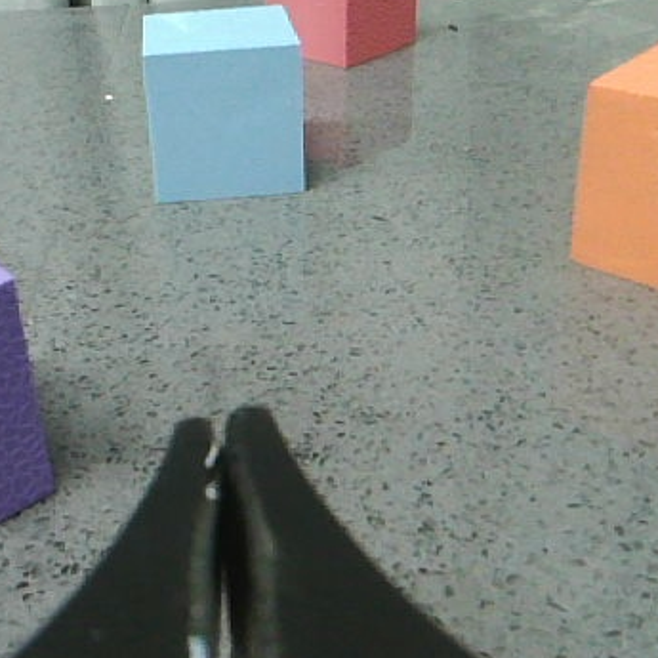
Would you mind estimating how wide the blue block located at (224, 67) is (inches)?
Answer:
approx. 2.3 in
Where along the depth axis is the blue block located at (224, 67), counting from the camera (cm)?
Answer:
approx. 35.2 cm
